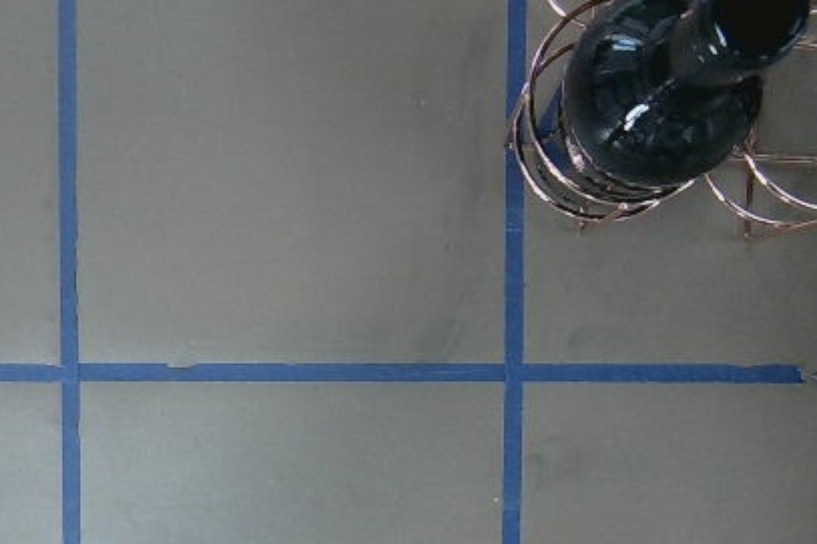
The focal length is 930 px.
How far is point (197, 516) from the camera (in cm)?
51.6
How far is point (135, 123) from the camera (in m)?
0.503
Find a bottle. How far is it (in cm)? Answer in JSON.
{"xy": [661, 87], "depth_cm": 30.9}
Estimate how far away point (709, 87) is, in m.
0.295
